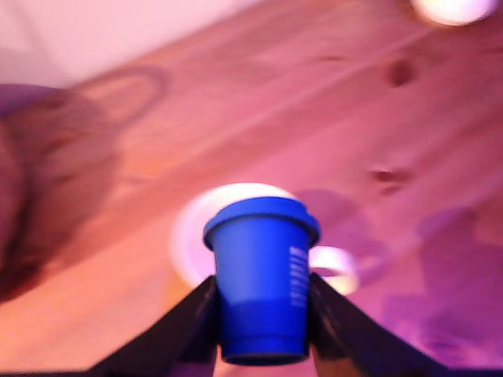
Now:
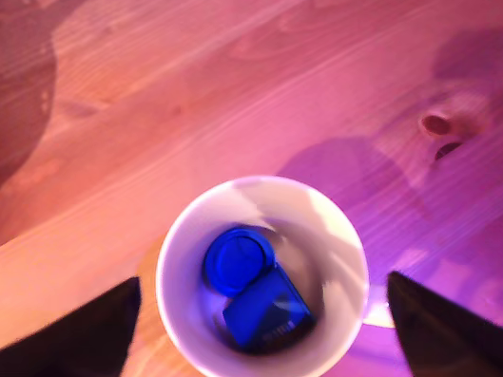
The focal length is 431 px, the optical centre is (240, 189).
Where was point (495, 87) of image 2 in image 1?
[422, 151]
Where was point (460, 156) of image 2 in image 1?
[399, 194]
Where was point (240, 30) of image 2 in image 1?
[243, 128]
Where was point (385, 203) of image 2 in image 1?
[346, 227]
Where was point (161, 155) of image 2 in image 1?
[187, 204]
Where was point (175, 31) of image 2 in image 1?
[200, 131]
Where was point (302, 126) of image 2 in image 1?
[286, 182]
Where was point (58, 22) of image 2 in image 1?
[124, 131]
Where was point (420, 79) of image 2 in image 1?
[368, 149]
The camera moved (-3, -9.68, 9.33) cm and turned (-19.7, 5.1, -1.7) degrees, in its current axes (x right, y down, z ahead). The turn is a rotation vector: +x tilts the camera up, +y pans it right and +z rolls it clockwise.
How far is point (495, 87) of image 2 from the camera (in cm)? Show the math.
Match in image 1: (422, 151)
Lens distortion: small
With the camera's turn undone = (422, 151) rotated by (19.7, -5.1, 1.7) degrees = (396, 0)
Parallax in x = 396 - 495 = -99 px
Pixels from centre = 396 - 240 = 156 px
Depth = (focal length * move right - pixels from centre * move ahead) / parallax = (431 * (-3) - 156 * 9.33) / (-99) = (-1293 - 1455.48) / (-99) = -2748.48 / (-99) = 27.8 cm
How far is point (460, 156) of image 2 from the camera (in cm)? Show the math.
Match in image 1: (399, 194)
Lens distortion: small
With the camera's turn undone = (399, 194) rotated by (19.7, -5.1, 1.7) degrees = (366, 47)
Parallax in y = 47 - 156 = -109 px
Pixels from centre = 47 - 189 = -142 px
Depth = (focal length * move down - pixels from centre * move ahead) / parallax = (431 * (-9.68) - (-142) * 9.33) / (-109) = (-4172.08 - (-1324.86)) / (-109) = -2847.22 / (-109) = 26.1 cm
